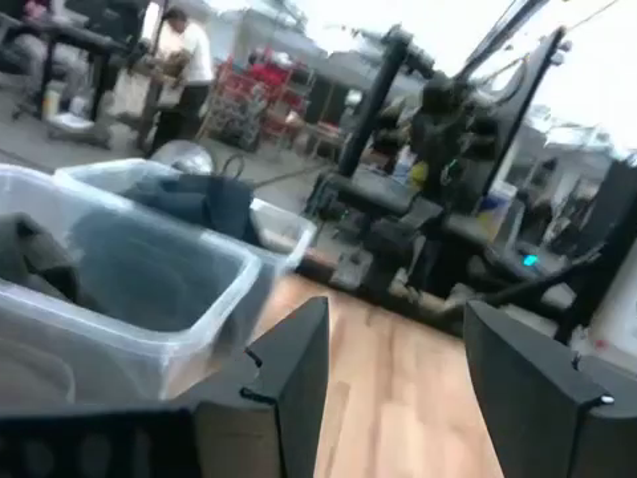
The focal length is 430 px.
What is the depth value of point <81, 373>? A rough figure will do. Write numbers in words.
Two hundred eighty-nine millimetres.
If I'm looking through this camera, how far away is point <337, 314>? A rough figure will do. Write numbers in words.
Six hundred sixty-one millimetres.
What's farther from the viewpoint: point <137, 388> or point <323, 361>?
Point <137, 388>.
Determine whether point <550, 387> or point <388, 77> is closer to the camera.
Point <550, 387>.
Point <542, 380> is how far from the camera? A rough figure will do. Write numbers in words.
Sixty-six millimetres.
